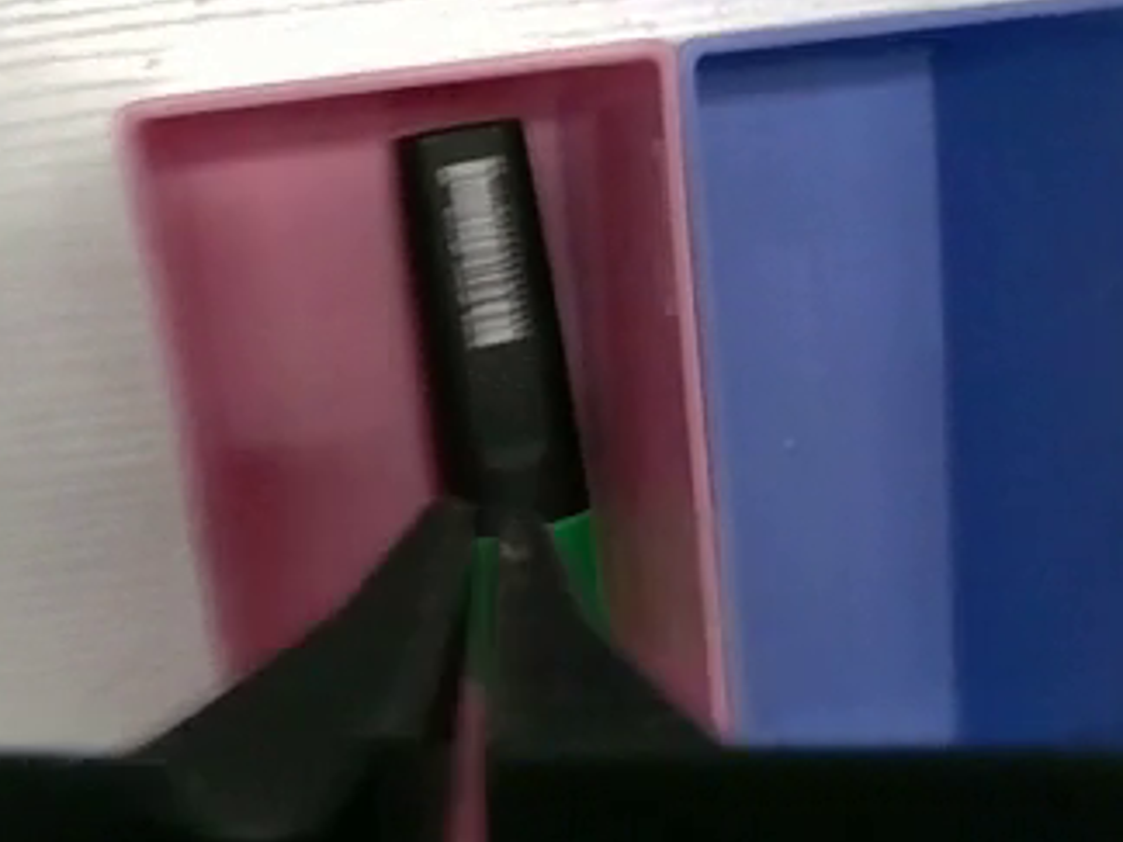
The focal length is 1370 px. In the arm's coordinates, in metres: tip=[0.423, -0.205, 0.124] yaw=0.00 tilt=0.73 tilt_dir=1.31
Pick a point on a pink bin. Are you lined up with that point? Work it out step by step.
Pink bin: at (265, 188)
Spot straight below the gripper: (374, 371)
Offset right in the image ≈ -0.019 m
Offset up in the image ≈ 0.034 m
Image right, in the arm's axes = (cos(yaw), sin(yaw)) = (cos(0.00), sin(0.00)) = (1.000, 0.000)
Image up, in the arm's axes = (-sin(yaw), cos(yaw)) = (0.000, 1.000)
Move = offset right × image right + offset up × image up = -0.019 × (1.000, 0.000) + 0.034 × (0.000, 1.000) = (-0.019, 0.034) m
Target = tip + move = (0.423, -0.205) + (-0.019, 0.034) = (0.404, -0.171) m
Distance to move = √((-0.019)² + 0.034²) = 0.039 m
Lined up (within 0.02 m)? 0.039 ≥ 0.02, so no
